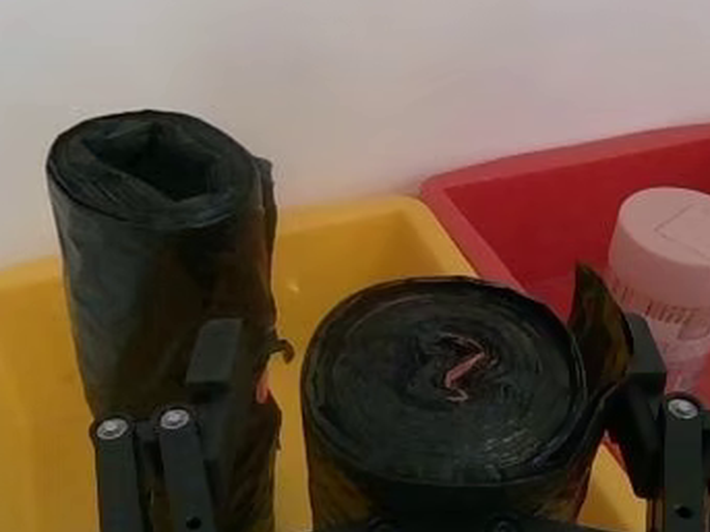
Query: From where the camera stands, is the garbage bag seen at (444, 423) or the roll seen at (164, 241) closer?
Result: The garbage bag
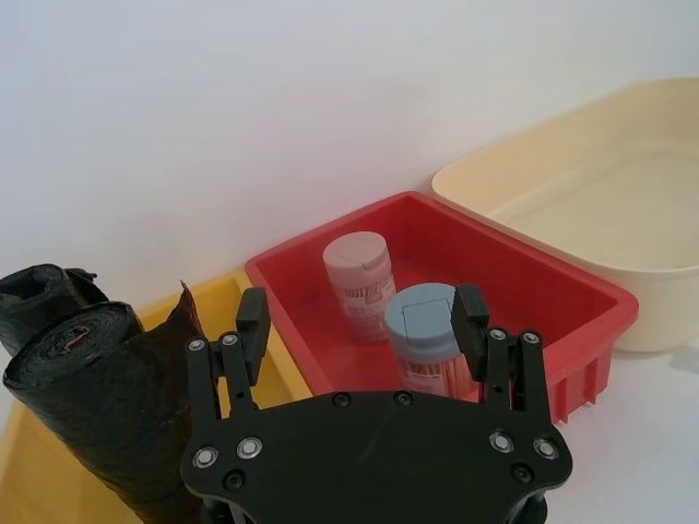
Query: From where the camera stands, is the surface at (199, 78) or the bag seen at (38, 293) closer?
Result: The bag seen at (38, 293)
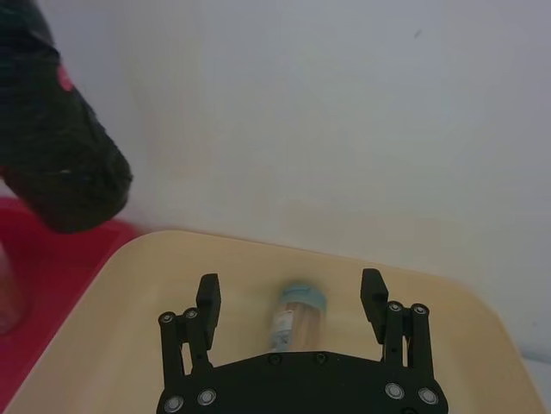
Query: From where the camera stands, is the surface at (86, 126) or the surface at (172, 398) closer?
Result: The surface at (172, 398)
